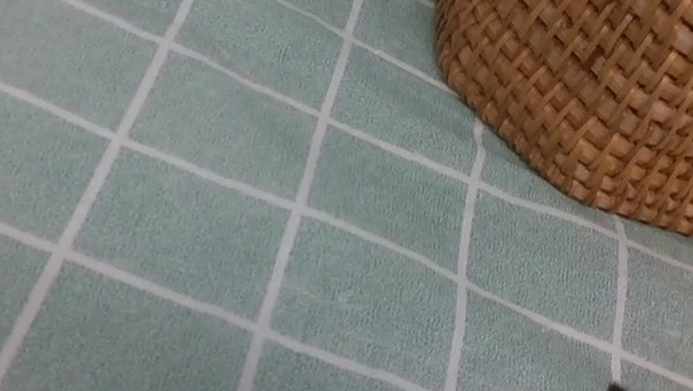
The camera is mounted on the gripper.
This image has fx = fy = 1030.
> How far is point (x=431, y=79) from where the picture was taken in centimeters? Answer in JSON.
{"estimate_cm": 32.9}
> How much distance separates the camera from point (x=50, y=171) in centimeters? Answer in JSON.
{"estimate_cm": 24.4}
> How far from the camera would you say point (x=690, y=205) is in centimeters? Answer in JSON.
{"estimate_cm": 31.4}
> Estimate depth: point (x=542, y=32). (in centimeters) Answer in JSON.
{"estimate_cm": 30.2}
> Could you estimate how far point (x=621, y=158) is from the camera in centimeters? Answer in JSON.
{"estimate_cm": 30.1}
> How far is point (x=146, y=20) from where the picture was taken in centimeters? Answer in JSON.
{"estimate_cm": 29.3}
